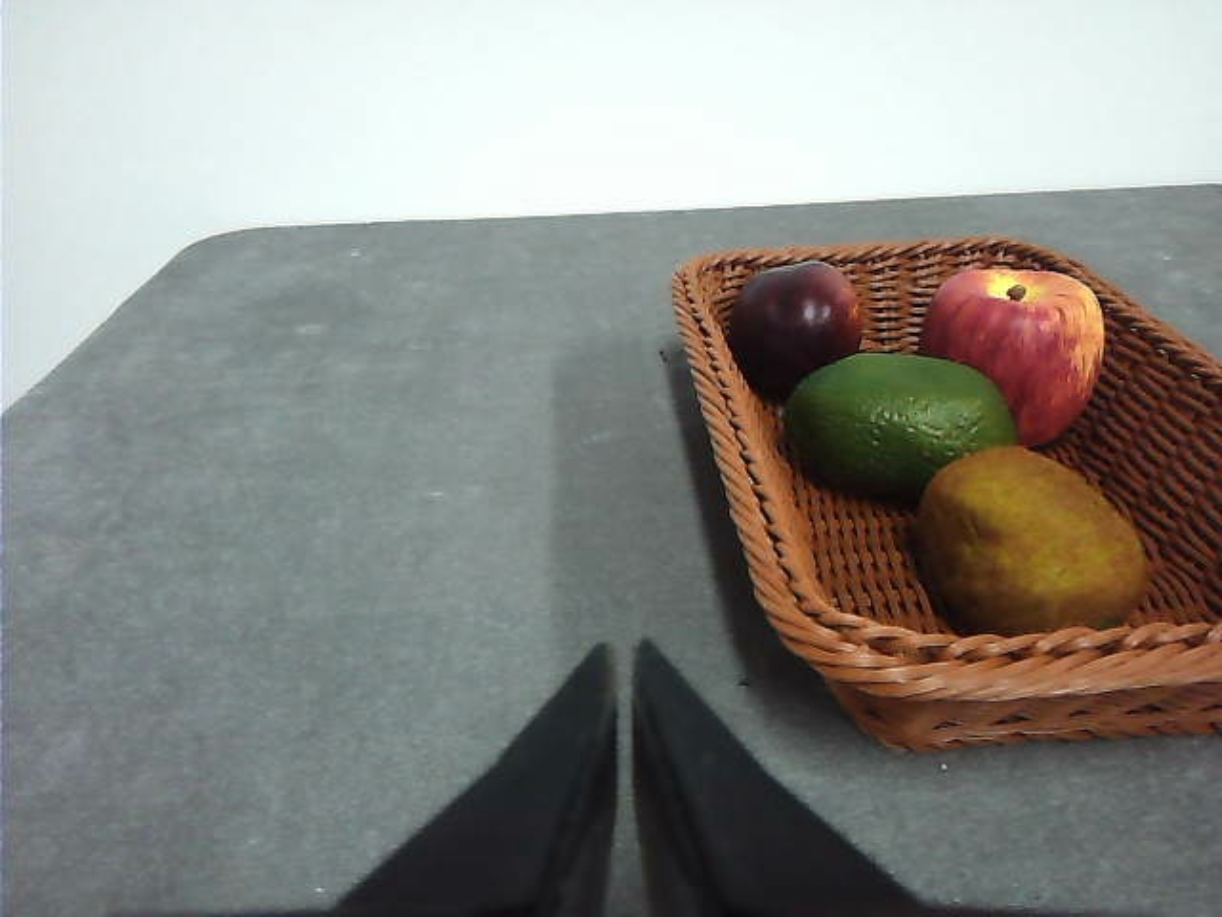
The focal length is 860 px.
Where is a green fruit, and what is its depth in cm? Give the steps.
Location: (875, 421)
Edge pixels: (809, 465), (976, 372)
Size in the image = sqrt((976 - 809)^2 + (465 - 372)^2) = 191 px
True size: about 6.9 cm
Depth = focal length * true size / size in the image = 860 * 6.9 / 191 = 31.1 cm
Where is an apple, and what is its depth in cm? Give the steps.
Location: (1024, 325)
Edge pixels: (955, 276), (1089, 395)
Size in the image = sqrt((1089 - 955)^2 + (395 - 276)^2) = 179 px
True size: about 7.0 cm
Depth = focal length * true size / size in the image = 860 * 7.0 / 179 = 33.6 cm
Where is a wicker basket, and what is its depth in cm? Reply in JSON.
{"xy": [875, 597], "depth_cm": 29.6}
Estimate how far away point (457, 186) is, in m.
0.678
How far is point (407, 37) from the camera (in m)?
0.622
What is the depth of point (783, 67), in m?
0.651
